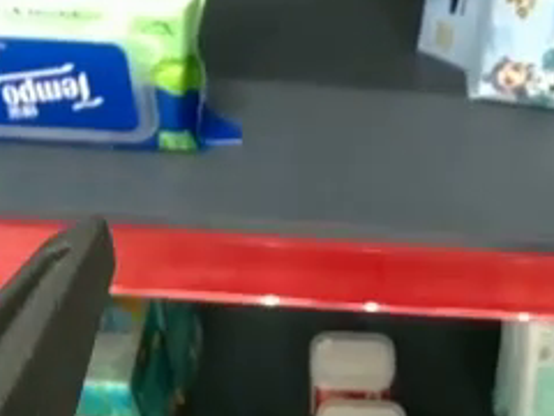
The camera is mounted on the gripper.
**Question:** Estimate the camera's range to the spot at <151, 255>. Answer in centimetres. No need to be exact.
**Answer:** 42 centimetres.

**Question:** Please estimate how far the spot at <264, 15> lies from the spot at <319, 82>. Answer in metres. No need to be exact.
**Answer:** 0.10 metres.

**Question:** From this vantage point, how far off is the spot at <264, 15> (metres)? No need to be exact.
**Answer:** 0.59 metres.

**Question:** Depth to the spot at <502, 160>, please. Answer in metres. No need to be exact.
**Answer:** 0.46 metres.

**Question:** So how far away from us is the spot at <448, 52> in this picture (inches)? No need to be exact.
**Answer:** 21 inches.

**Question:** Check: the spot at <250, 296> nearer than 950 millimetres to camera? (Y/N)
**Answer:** Y.

